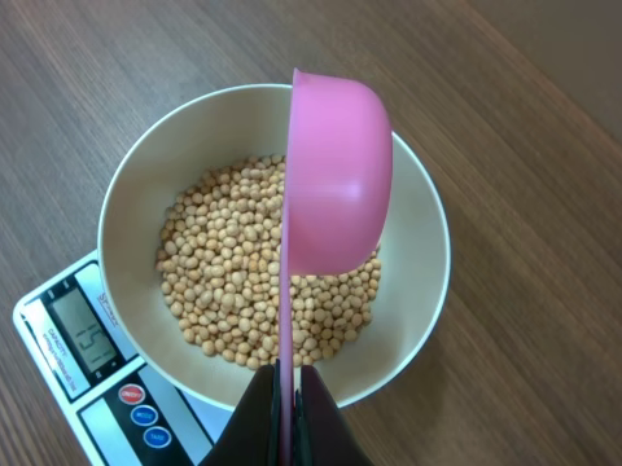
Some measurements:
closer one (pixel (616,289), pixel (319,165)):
pixel (319,165)
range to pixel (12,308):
260 millimeters
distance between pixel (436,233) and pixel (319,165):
136 millimeters
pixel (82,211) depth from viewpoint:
290 millimeters
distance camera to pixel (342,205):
97 millimeters
